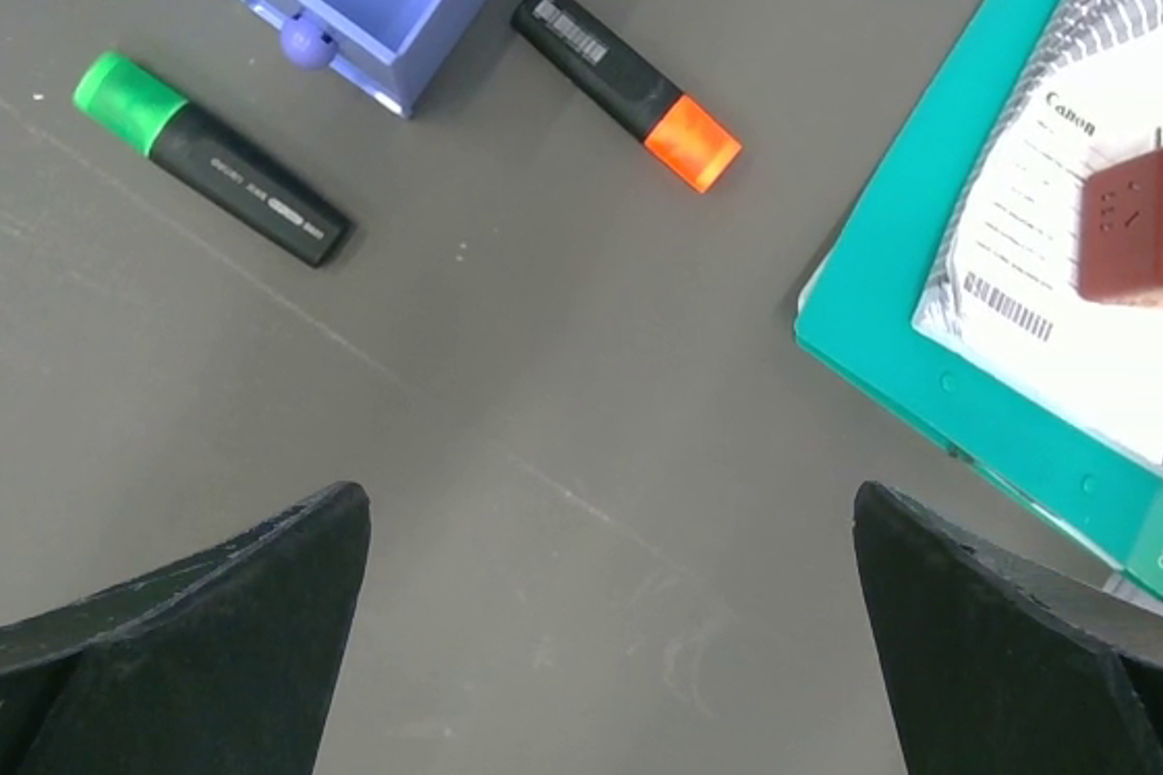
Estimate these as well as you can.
A gripper closing on the green-capped highlighter @ 154,117 needs an opening of about 1 in.
